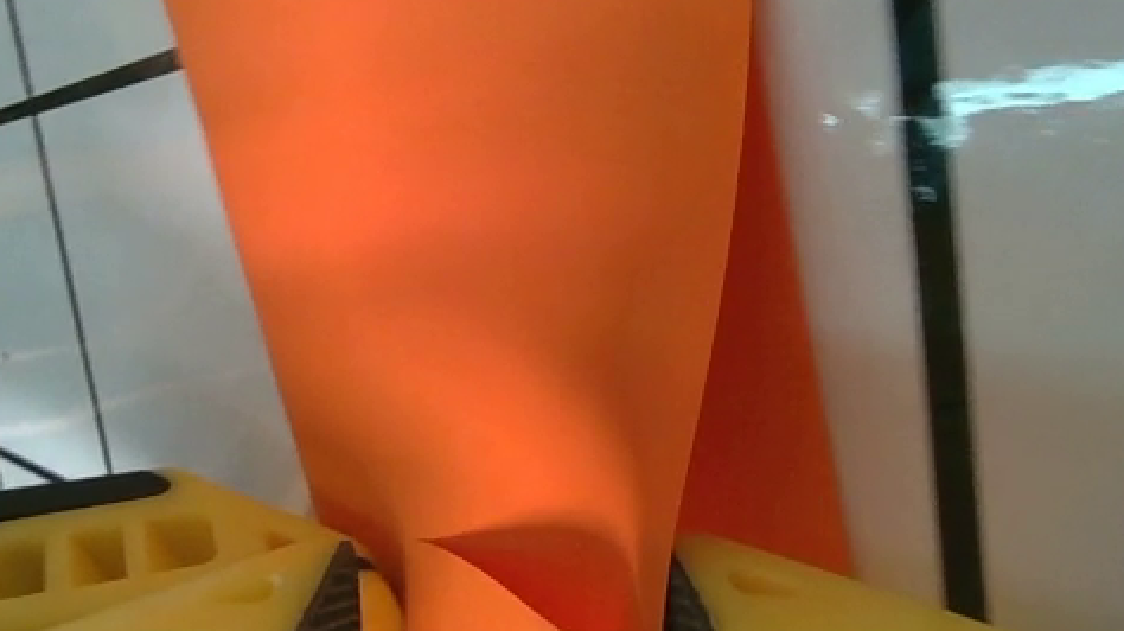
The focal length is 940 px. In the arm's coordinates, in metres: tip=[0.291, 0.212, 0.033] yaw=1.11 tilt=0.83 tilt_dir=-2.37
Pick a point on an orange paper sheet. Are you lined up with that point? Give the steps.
Orange paper sheet: pixel (458, 5)
Where the gripper would land if lowered vertically: (625, 514)
Error right in the image ≈ -0.024 m
Error up in the image ≈ 0.056 m
Image right, in the arm's axes = (cos(yaw), sin(yaw)) = (cos(1.11), sin(1.11)) = (0.445, 0.896)
Image up, in the arm's axes = (-sin(yaw), cos(yaw)) = (-0.896, 0.445)
Move = error right × image right + error up × image up = -0.024 × (0.445, 0.896) + 0.056 × (-0.896, 0.445) = (-0.061, 0.003) m
Goal = tip + move = (0.291, 0.212) + (-0.061, 0.003) = (0.230, 0.215) m
Distance to move = √((-0.061)² + 0.003²) = 0.061 m
Lined up (within 0.02 m)? 0.061 ≥ 0.02, so no
